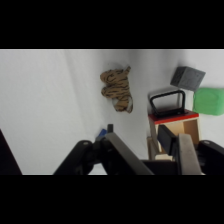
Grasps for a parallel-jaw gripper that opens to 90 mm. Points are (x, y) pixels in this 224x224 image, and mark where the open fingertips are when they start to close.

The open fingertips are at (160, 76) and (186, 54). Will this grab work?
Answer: No

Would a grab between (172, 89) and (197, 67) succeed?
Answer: Yes

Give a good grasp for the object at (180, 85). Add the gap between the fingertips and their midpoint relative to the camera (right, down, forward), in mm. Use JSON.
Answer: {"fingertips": [[180, 64], [191, 91]], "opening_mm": 88, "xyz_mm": [218, -103, 357]}

